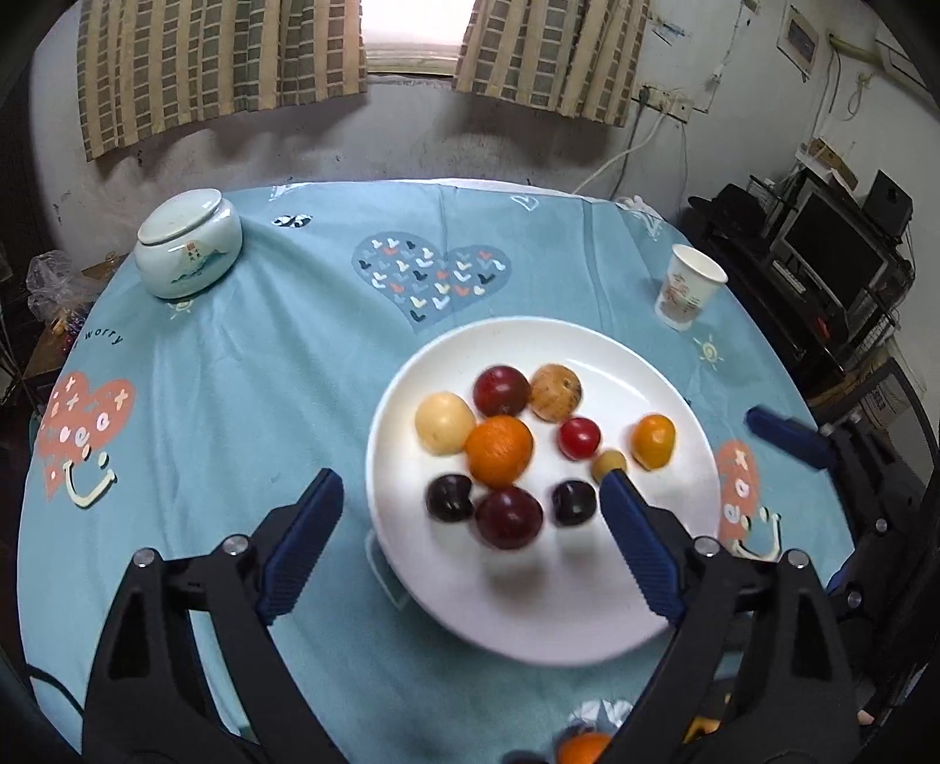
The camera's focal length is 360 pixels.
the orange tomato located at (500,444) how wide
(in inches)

1.5 inches

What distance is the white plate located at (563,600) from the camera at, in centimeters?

18.5 centimeters

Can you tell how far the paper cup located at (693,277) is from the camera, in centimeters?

32.1 centimeters

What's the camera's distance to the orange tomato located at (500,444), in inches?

8.1 inches

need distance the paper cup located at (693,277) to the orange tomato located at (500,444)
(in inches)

11.2 inches

